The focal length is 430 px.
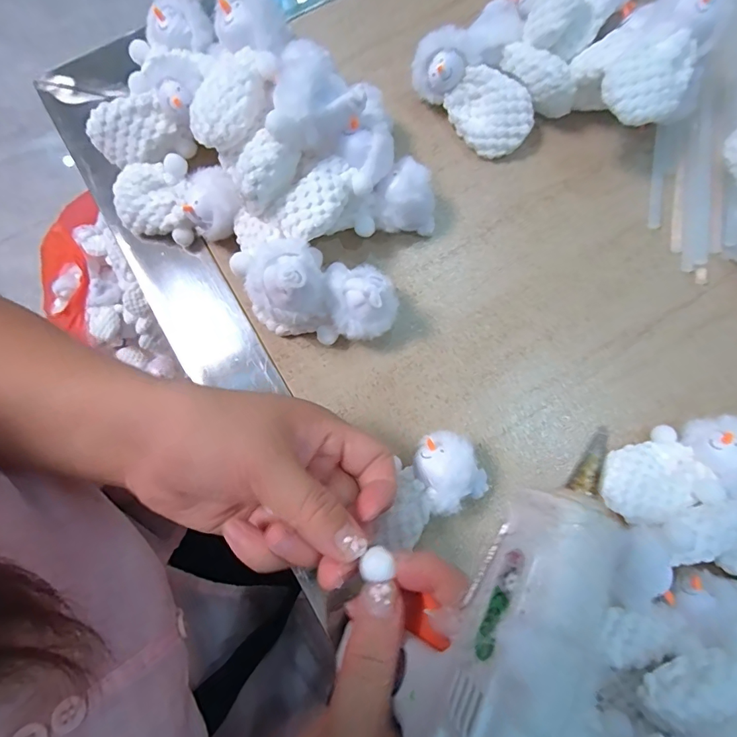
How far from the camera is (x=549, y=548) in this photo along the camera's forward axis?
0.396 feet

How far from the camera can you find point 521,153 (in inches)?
11.60

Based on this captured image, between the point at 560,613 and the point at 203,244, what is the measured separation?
0.894 feet

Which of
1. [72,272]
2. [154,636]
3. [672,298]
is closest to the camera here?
[154,636]

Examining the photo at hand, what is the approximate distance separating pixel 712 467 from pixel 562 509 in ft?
0.56

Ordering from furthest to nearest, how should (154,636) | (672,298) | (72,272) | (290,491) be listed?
(72,272) → (672,298) → (154,636) → (290,491)

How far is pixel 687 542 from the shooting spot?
21.6 centimetres

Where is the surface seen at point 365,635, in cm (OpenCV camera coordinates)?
(-0.1, 9.6, 15.6)

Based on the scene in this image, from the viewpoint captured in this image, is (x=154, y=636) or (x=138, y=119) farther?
(x=138, y=119)

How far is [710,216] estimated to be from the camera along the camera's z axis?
0.931 ft

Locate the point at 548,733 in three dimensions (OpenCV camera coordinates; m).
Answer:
(0.044, 0.089, 0.105)

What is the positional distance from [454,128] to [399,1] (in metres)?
0.12

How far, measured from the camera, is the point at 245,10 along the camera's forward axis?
0.23m

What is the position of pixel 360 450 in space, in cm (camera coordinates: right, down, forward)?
(-0.4, 3.9, 20.7)

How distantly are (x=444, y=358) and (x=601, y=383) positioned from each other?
0.10 meters

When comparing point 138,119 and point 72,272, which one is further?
point 72,272

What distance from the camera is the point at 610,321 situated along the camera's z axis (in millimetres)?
276

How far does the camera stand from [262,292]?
0.743ft

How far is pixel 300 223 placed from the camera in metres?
0.23

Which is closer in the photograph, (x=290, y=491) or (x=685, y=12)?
(x=290, y=491)

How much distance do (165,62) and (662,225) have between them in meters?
0.32

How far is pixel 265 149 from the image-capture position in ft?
0.72

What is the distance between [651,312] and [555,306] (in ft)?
0.20
